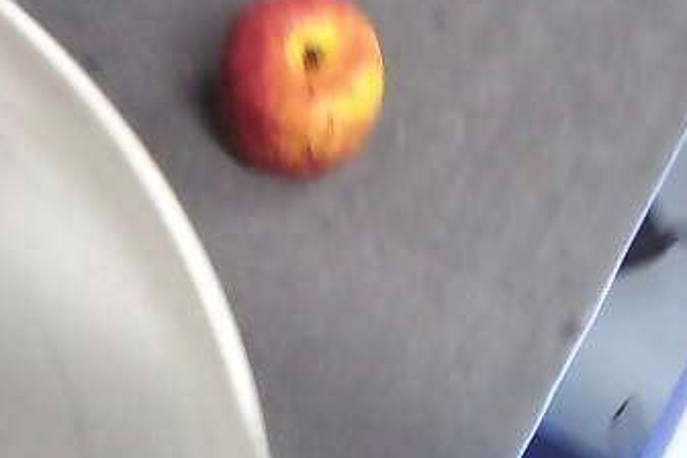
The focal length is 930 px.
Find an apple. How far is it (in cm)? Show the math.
Position in the image: (301, 86)
Endpoints: (219, 81), (383, 81)
Apparent span = 383 - 219 = 164 px
True span ≈ 7.2 cm
Depth = focal length * true span / apparent span = 930 * 7.2 / 164 = 40.8 cm
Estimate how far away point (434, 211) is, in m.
0.43
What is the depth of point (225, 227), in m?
0.42
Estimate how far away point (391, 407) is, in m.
0.41
